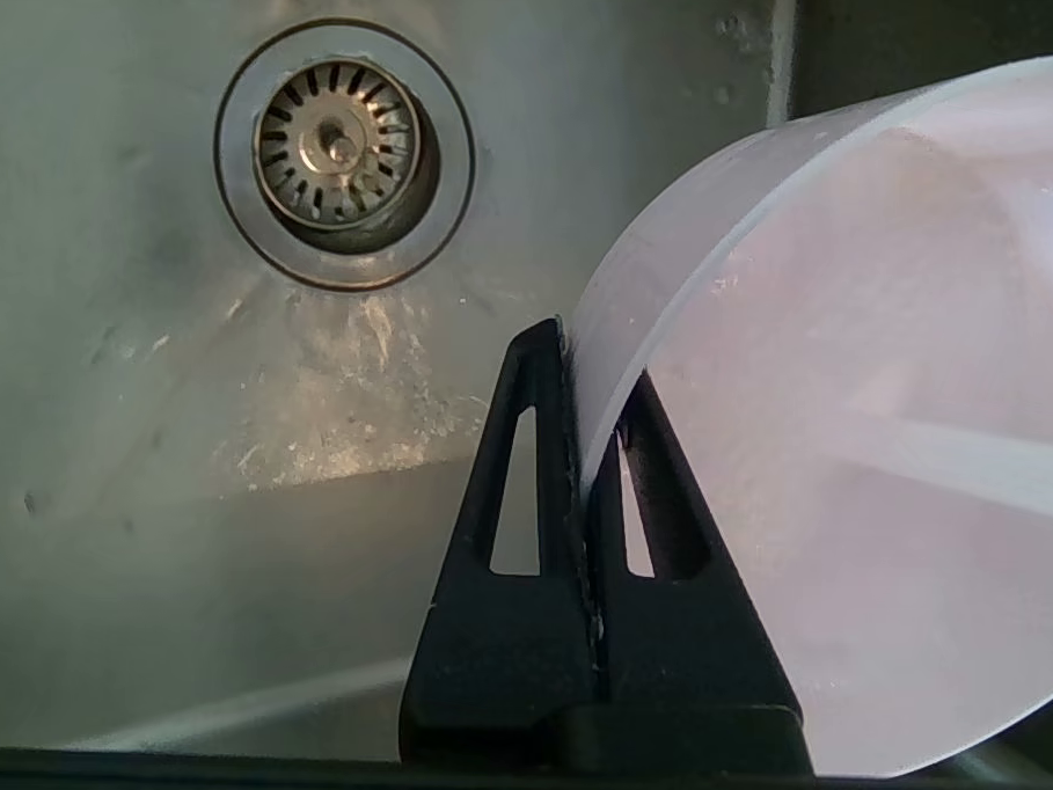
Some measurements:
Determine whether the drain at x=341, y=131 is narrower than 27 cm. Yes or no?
Yes
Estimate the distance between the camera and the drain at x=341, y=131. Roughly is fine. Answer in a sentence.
The drain at x=341, y=131 sits about 33 cm away.
